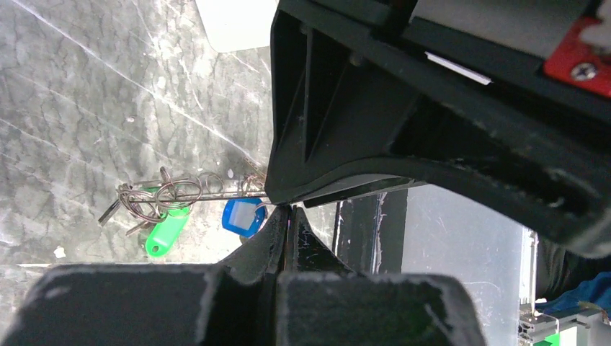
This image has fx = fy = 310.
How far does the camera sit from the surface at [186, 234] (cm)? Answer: 27cm
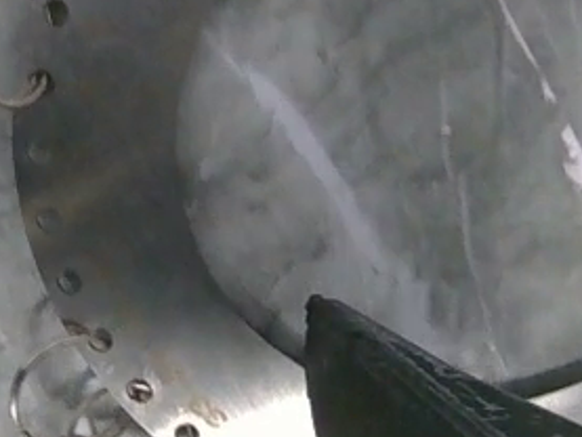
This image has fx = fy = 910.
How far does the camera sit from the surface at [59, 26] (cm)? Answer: 14cm
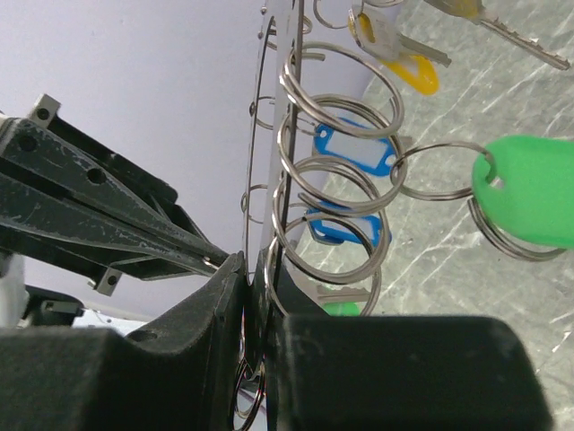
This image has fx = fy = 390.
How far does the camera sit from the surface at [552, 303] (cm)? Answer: 28cm
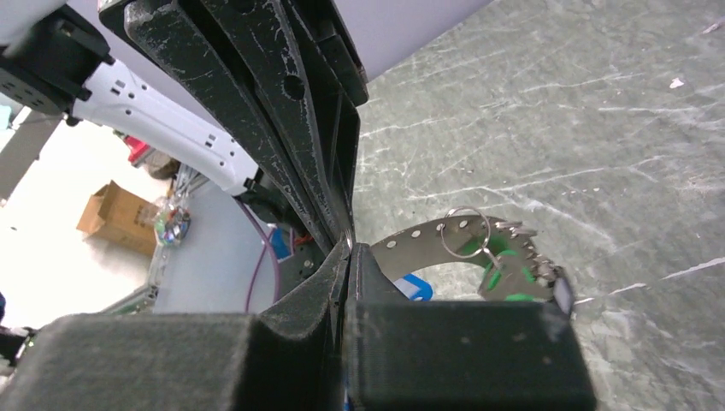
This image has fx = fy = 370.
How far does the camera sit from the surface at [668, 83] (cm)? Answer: 38cm
